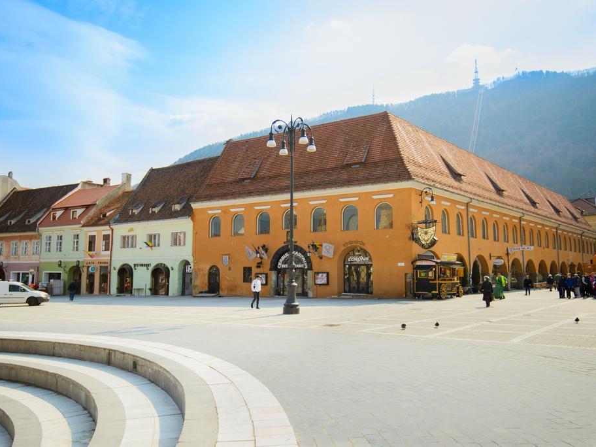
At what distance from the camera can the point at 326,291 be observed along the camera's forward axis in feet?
117

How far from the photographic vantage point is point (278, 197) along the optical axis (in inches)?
1513

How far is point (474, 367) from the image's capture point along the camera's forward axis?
29.6ft

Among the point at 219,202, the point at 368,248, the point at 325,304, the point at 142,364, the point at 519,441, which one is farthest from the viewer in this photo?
the point at 219,202

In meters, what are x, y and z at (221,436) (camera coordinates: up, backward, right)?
(-2.10, -4.96, -0.76)

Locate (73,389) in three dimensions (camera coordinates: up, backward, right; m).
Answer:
(-2.90, -8.71, -3.91)

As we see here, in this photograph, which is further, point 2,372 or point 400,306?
point 400,306

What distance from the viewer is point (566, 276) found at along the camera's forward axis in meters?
36.4

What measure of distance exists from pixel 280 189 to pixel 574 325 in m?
25.6

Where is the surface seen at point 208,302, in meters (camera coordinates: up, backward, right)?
(-5.06, -32.26, -5.73)

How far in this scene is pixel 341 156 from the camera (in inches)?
1498

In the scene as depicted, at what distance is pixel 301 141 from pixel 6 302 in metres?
23.0

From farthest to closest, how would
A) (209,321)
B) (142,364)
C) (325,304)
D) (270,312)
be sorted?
(325,304)
(270,312)
(209,321)
(142,364)

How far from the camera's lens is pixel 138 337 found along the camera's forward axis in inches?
521

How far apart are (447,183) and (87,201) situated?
3705 centimetres

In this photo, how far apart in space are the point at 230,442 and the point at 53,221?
180ft

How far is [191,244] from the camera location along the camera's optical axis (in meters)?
44.0

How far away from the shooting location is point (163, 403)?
7400 mm

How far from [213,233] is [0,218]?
104 ft

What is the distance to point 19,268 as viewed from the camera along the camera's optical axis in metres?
54.5

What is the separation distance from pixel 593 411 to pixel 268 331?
31.8 feet

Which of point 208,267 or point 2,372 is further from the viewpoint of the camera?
point 208,267

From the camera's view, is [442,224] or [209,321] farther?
[442,224]
